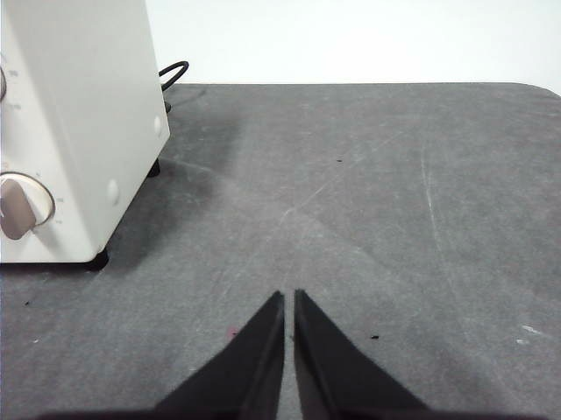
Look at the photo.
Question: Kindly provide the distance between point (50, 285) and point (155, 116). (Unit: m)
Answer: roughly 0.177m

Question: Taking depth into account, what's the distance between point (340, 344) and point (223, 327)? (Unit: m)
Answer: roughly 0.183m

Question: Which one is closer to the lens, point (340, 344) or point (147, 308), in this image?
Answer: point (340, 344)

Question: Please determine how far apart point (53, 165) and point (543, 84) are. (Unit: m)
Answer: roughly 0.748m

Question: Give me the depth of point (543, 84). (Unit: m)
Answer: roughly 0.674m

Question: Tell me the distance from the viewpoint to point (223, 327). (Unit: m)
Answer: roughly 0.255m

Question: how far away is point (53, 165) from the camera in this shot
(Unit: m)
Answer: roughly 0.225m

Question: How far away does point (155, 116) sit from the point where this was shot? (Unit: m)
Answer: roughly 0.378m

